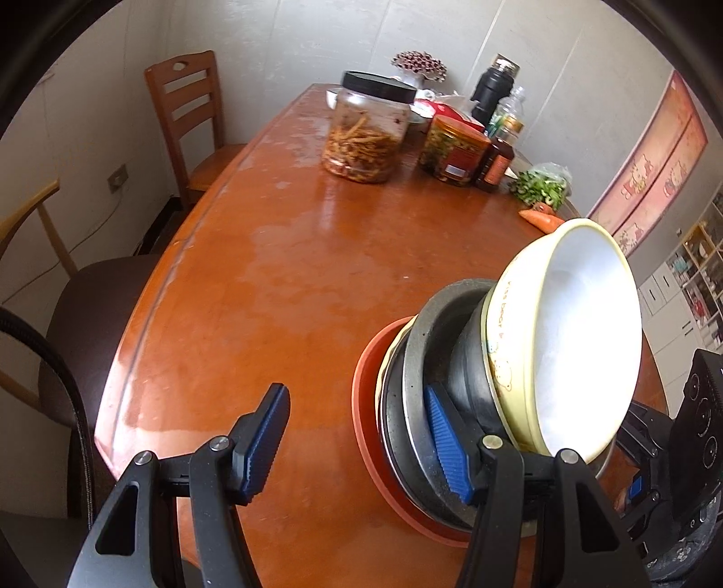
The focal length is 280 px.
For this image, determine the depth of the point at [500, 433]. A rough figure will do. The point at [500, 433] sits about 9 centimetres away.
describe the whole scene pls A wrist or handheld gripper camera looks across a glossy reddish-brown wooden table, with a stack of bowls between the black jaws at the lower right. Jars, bottles, greens and other food items sit toward the far end. Chairs stand along the left side, with pale walls behind and a pink patterned curtain and white cabinets off to the right.
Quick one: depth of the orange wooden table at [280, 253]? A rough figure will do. 23 centimetres from the camera.
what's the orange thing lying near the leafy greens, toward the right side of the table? It looks like a carrot.
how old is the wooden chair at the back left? Can't tell its age from a photo.
